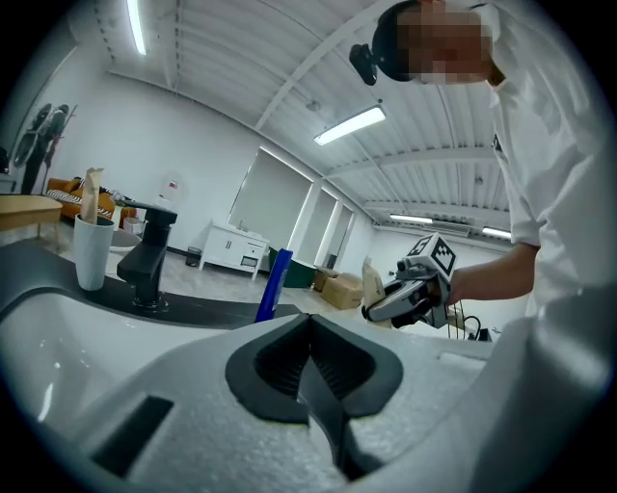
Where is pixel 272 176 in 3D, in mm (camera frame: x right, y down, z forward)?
(-833, -1456, 3040)

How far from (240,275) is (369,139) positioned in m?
3.35

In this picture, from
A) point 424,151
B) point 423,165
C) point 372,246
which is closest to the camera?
point 424,151

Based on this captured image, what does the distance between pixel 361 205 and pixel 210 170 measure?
13.522 ft

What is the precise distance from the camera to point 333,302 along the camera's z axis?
286.2 centimetres

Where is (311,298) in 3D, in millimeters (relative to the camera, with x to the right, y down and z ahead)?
(45, 1141, 2818)

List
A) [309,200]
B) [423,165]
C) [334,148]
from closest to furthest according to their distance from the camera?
[423,165], [334,148], [309,200]

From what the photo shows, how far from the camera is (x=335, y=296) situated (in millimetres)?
2860

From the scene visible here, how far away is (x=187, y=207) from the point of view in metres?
2.16

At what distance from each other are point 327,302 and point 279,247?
1.71 metres

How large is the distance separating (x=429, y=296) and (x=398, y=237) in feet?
16.97

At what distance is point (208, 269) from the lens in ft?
7.35

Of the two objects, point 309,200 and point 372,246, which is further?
point 372,246

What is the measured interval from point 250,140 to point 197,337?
344.8cm

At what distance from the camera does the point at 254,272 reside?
2654 millimetres

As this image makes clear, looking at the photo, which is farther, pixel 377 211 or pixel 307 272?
pixel 377 211

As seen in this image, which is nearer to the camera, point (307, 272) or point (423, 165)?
point (423, 165)

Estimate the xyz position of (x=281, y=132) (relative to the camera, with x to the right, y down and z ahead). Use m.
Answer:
(-0.571, -2.264, 2.565)

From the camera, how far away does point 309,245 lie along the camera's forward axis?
159.52 inches

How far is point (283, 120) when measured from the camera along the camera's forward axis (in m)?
2.22

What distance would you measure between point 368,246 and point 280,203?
3.73 meters

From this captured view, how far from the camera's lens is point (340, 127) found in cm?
164.1

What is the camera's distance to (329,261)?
4.71m
